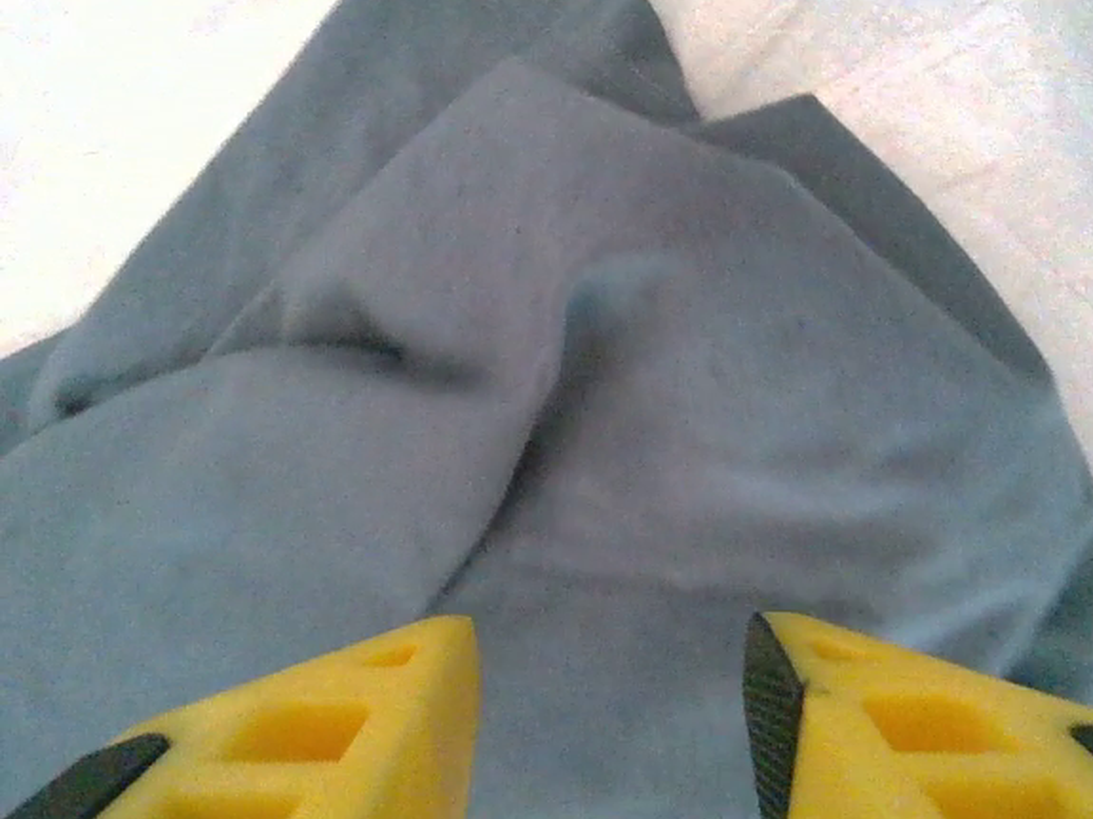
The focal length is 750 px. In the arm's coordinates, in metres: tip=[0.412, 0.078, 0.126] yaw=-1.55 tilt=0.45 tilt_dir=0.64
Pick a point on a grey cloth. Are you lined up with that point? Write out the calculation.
Grey cloth: pixel (538, 352)
Where the gripper would land: (714, 475)
Offset right in the picture ~ -0.043 m
Offset up in the picture ~ 0.031 m
Picture right, in the arm's axes = (cos(yaw), sin(yaw)) = (cos(-1.55), sin(-1.55)) = (0.021, -1.000)
Picture up, in the arm's axes = (-sin(yaw), cos(yaw)) = (1.000, 0.021)
Move = offset right * picture right + offset up * picture up = -0.043 * (0.021, -1.000) + 0.031 * (1.000, 0.021) = (0.030, 0.044) m
New position = tip + move = (0.412, 0.078) + (0.030, 0.044) = (0.442, 0.122) m
Length of the move = sqrt(0.030**2 + 0.044**2) = 0.053 m
Lined up (within 0.02 m)? 0.053 >= 0.02, so no
